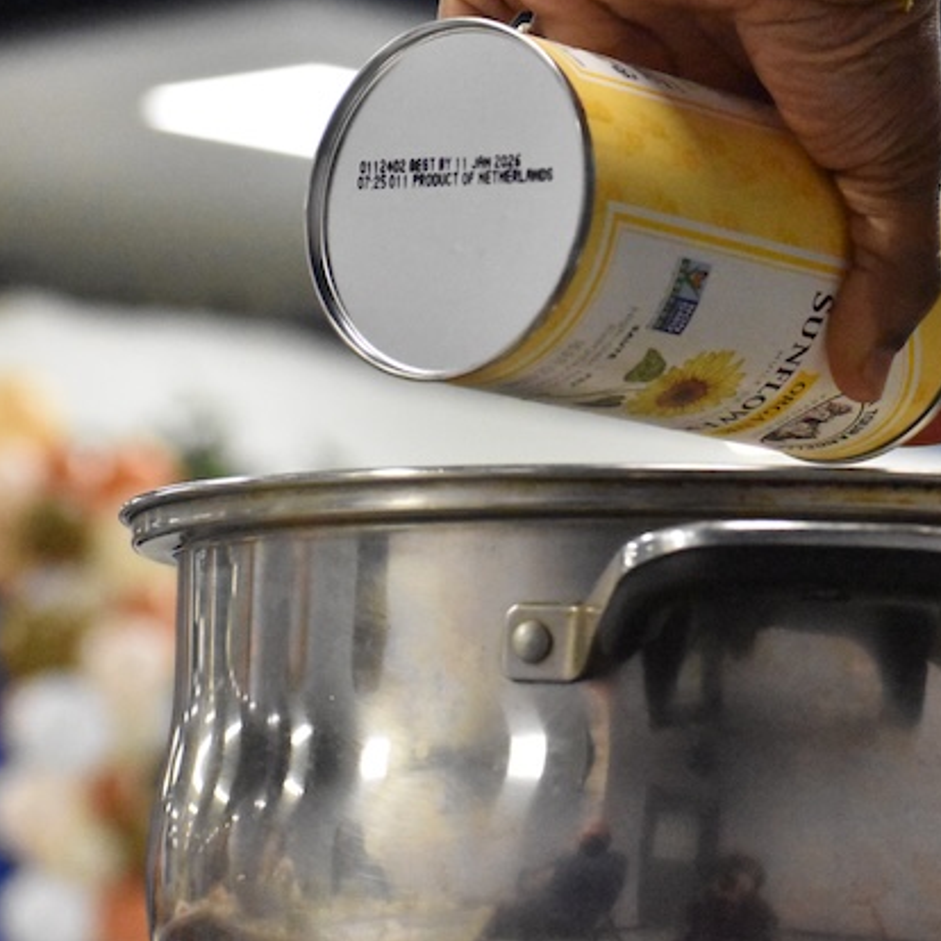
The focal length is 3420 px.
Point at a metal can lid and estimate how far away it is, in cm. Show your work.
Position in the image: (448, 201)
Endpoints: (403, 373), (494, 23)
Size in pixels = √((494 − 403)² + (373 − 23)²) = 362 px
True size ≈ 7.6 cm
Distance = focal length × true size ÷ size in pixels = 3420 × 7.6 ÷ 362 = 71.8 cm
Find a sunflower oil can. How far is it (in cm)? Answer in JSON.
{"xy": [608, 244], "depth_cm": 70.1}
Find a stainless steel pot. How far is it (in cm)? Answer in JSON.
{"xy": [726, 714], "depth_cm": 64.8}
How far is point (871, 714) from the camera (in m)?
0.65
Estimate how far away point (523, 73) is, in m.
0.71
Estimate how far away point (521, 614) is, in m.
0.65
